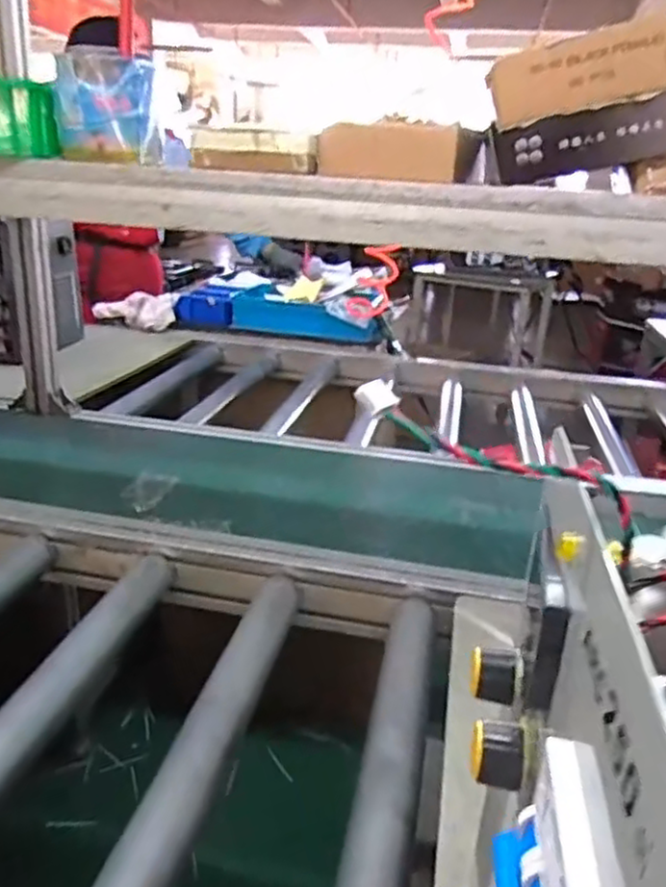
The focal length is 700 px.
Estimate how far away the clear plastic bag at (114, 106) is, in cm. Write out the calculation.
Edge pixels: (108, 49), (108, 162)
True size ≈ 11.8 cm
Size in the image = 162 - 49 = 113 px
Distance = focal length × true size / size in the image = 700 × 11.8 / 113 = 73.1 cm
